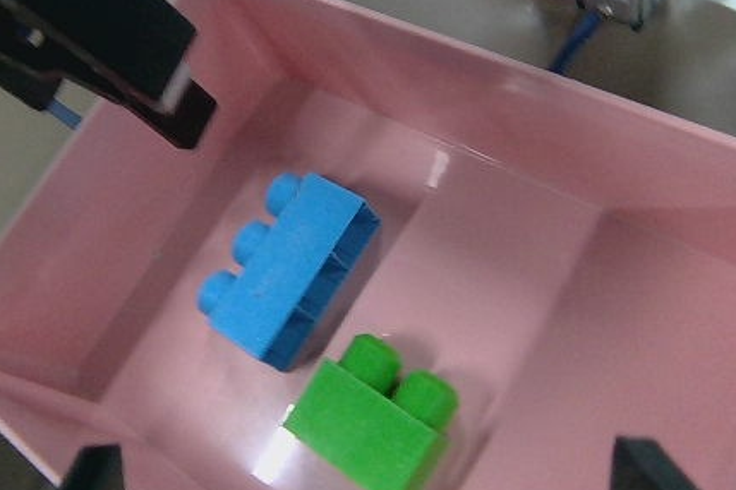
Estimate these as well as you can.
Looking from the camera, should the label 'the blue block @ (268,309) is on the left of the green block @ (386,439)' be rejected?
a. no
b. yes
a
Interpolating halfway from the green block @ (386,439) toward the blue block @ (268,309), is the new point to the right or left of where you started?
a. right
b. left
b
